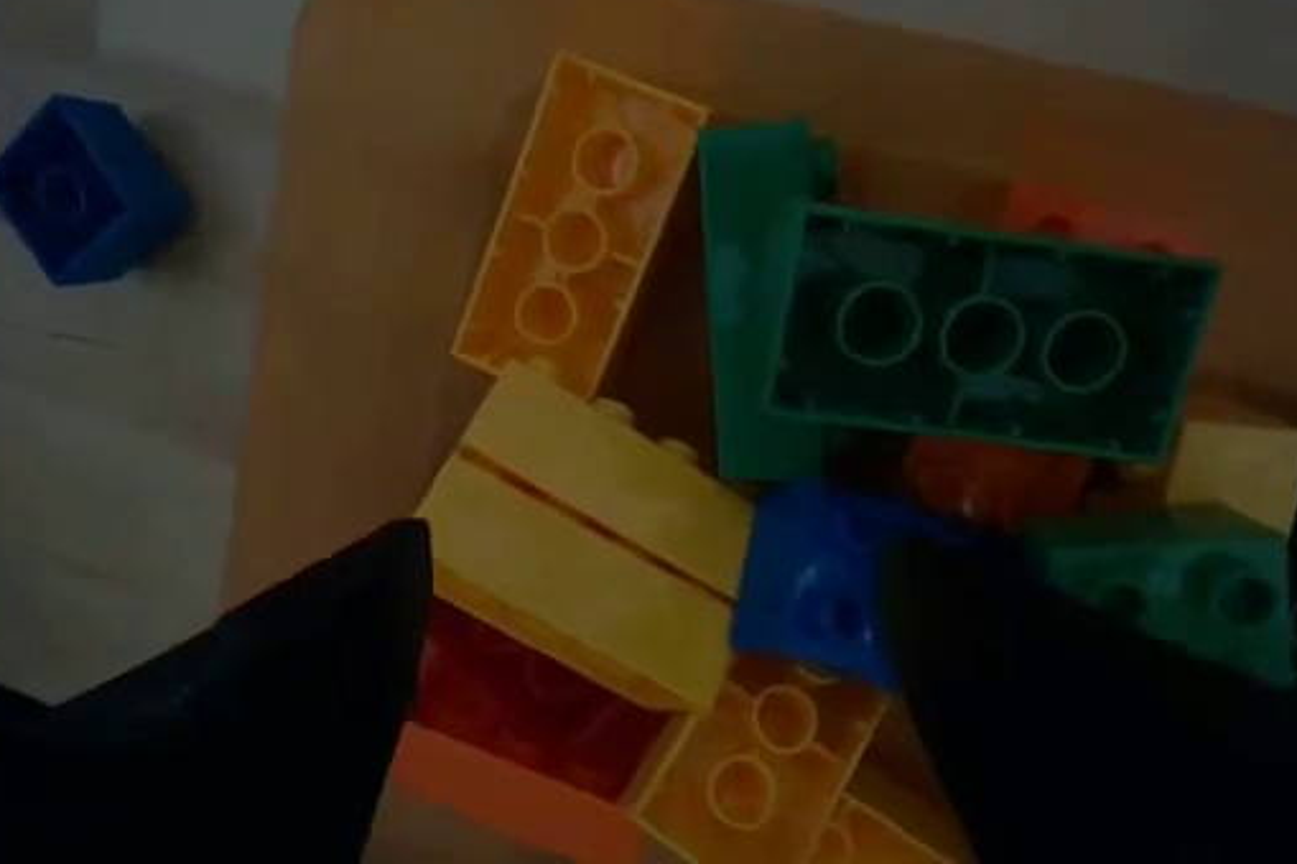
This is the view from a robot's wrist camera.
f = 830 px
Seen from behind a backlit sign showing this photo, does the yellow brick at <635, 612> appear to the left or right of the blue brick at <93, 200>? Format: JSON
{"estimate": "left"}
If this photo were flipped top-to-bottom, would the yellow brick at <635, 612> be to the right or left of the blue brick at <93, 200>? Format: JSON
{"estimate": "right"}
